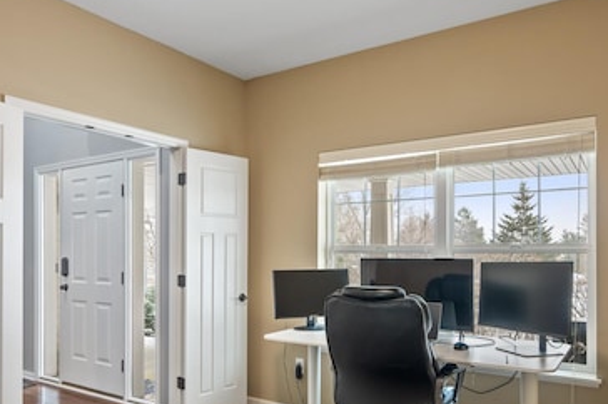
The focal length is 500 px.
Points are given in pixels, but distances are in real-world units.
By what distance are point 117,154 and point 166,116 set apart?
1040mm

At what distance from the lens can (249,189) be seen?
167 inches

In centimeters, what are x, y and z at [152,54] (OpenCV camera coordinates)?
(-106, -102, 356)

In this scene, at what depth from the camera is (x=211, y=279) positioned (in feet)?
12.3

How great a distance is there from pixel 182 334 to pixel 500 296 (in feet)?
6.98

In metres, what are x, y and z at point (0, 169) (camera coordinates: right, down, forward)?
(-1.53, -0.16, 2.45)

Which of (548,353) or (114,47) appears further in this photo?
(114,47)

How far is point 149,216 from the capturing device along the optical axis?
4.93m

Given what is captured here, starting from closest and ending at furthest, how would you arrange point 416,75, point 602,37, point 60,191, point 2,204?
point 2,204, point 602,37, point 416,75, point 60,191

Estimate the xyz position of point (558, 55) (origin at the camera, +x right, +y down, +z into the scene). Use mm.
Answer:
(1457, -826, 3136)

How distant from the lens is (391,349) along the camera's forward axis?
7.97 feet

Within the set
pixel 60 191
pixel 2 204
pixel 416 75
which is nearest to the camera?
pixel 2 204

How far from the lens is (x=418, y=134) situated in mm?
3558

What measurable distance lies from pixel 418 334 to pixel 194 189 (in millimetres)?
2007

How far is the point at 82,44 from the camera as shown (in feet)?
10.1

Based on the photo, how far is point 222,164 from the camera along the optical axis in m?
3.93

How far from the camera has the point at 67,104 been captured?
2953mm

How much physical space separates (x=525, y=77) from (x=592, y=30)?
1.27 feet

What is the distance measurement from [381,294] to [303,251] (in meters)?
1.52

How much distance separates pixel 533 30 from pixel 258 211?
2.27 meters

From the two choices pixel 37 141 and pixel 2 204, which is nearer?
pixel 2 204

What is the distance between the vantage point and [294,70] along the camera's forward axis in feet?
13.6

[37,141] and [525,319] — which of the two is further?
[37,141]
